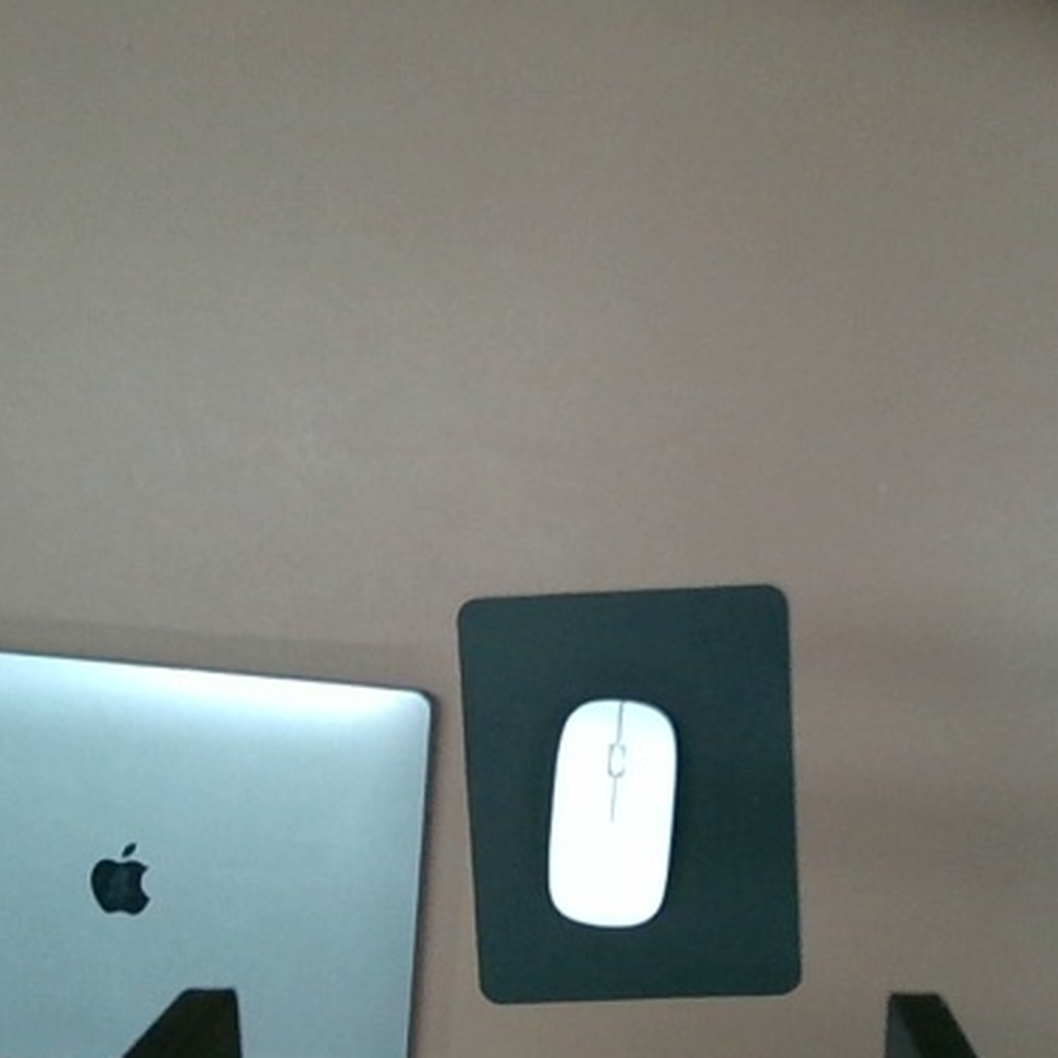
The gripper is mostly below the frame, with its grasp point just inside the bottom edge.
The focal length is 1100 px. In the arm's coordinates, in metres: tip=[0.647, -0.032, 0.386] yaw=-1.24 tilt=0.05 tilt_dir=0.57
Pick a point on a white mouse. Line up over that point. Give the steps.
White mouse: at (618, 748)
Spot straight below the gripper: (621, 731)
Gap right in the image ≈ -0.002 m
Gap up in the image ≈ -0.009 m
Image right, in the arm's axes = (cos(yaw), sin(yaw)) = (cos(-1.24), sin(-1.24)) = (0.325, -0.946)
Image up, in the arm's axes = (-sin(yaw), cos(yaw)) = (0.946, 0.325)
Move = gap right × image right + gap up × image up = -0.002 × (0.325, -0.946) + (-0.009) × (0.946, 0.325) = (-0.009, -0.001) m
Target = tip + move = (0.647, -0.032) + (-0.009, -0.001) = (0.638, -0.033) m
Length of the move = √((-0.009)² + (-0.001)²) = 0.009 m
Lined up before moving (within 0.02 m)? 0.009 < 0.02, so yes
